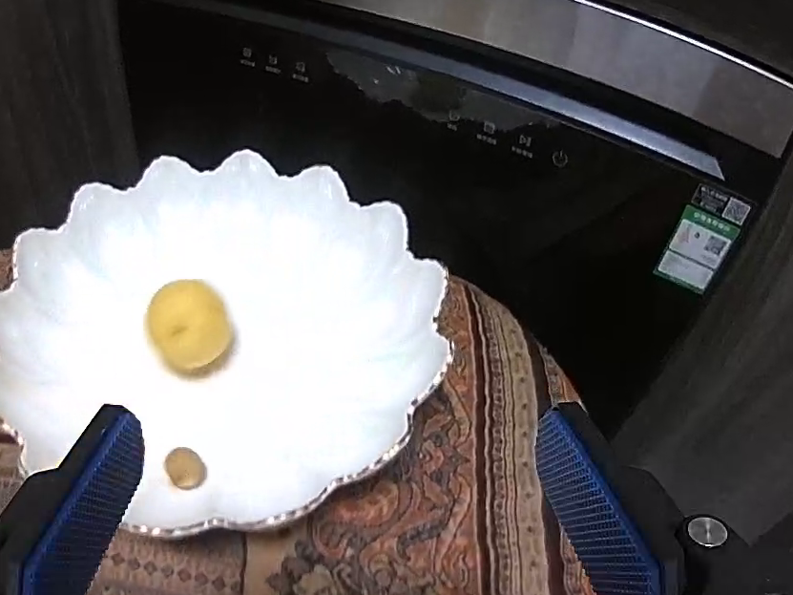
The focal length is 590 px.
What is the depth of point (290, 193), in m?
0.428
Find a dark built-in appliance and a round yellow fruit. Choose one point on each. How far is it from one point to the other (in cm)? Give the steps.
Dark built-in appliance: pixel (473, 183), depth: about 44.6 cm
Round yellow fruit: pixel (186, 327), depth: about 34.2 cm
Difference in the image plane: about 21.8 cm
Depth difference = 44.6 - 34.2 = 10.4 cm
Distance = sqrt(difference in the image plane^2 + depth difference^2) = sqrt(21.8^2 + 10.4^2) = 24.2 cm
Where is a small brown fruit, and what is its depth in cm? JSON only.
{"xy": [183, 467], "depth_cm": 29.0}
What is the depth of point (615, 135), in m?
0.359
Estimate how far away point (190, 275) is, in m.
0.415
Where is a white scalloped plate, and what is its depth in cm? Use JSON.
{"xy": [330, 278], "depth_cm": 40.3}
